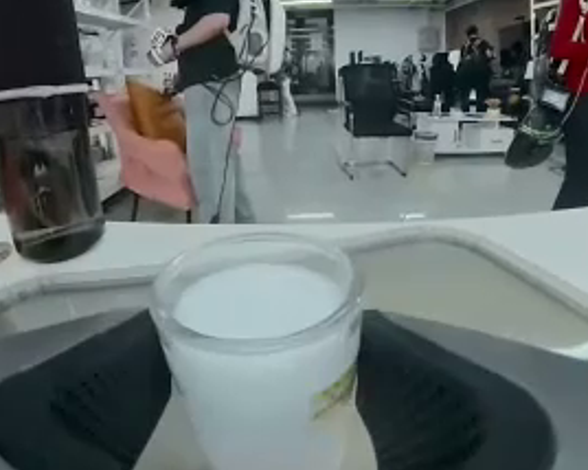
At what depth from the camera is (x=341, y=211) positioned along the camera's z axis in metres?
2.27

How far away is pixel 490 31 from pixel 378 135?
12.916 ft

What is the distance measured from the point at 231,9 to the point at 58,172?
49.81 inches

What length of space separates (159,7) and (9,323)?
564.2 cm

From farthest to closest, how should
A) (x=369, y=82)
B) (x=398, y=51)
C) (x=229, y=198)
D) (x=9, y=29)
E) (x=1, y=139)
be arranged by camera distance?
(x=398, y=51), (x=369, y=82), (x=229, y=198), (x=1, y=139), (x=9, y=29)

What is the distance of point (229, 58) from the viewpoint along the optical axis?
1253mm

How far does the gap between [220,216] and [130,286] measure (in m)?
1.34

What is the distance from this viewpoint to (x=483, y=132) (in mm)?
3174

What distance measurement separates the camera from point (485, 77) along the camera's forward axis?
3.97 m

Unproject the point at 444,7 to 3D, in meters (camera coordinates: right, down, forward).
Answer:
(2.456, -3.401, 4.166)

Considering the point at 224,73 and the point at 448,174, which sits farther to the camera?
the point at 448,174

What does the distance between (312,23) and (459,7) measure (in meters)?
2.53

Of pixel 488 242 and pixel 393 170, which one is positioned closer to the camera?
pixel 488 242

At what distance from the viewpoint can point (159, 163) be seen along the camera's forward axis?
1.59 metres

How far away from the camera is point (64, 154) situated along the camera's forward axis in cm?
21.6

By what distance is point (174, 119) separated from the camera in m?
1.75

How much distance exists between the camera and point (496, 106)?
3.21 m

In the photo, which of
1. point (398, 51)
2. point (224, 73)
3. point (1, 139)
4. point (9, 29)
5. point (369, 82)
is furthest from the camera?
point (398, 51)

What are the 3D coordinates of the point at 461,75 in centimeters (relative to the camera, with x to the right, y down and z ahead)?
(235.1, -205.7, 393.6)

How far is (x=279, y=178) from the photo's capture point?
2.86 meters

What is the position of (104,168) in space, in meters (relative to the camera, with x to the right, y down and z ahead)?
(-1.685, -0.534, 2.635)

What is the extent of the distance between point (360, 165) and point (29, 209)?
121.86 inches

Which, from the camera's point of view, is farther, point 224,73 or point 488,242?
point 224,73
